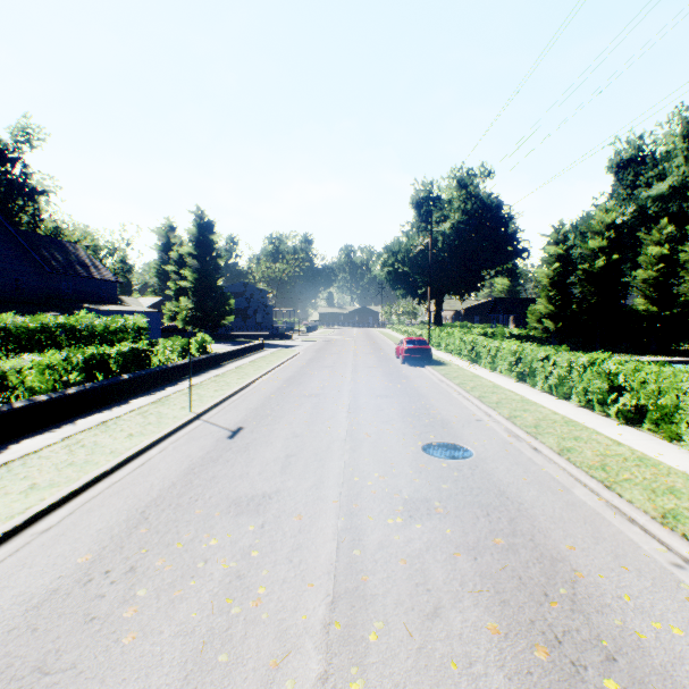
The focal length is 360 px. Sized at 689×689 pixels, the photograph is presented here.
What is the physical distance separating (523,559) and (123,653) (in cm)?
436

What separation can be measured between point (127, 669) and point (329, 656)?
1.70m

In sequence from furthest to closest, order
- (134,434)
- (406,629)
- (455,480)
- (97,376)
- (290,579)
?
(97,376), (134,434), (455,480), (290,579), (406,629)

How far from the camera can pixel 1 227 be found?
95.3 ft

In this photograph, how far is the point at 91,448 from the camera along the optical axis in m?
7.91

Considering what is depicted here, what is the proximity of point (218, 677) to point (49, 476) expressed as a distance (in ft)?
18.1

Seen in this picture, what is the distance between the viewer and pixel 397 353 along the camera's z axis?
978 inches

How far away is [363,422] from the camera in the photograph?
10266 millimetres

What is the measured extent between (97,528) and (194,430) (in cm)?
440

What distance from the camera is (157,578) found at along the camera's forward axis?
4186mm

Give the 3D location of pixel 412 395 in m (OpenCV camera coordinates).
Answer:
(2.63, 1.97, 13.93)

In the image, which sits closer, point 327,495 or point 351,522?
point 351,522

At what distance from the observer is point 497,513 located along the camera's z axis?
5.56 meters

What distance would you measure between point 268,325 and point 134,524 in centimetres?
6421

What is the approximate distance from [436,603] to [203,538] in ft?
10.0

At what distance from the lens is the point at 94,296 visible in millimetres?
39406

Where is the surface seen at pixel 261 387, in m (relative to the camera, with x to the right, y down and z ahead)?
(-3.46, 1.82, 15.34)

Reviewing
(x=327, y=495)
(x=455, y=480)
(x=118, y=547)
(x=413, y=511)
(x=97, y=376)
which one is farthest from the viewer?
(x=97, y=376)

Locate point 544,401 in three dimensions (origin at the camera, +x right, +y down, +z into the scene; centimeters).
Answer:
(701, 199, 1265)

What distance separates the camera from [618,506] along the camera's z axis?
224 inches

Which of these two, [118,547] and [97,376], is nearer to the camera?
[118,547]

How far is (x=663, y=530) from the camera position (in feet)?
16.2

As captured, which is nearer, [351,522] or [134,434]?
[351,522]
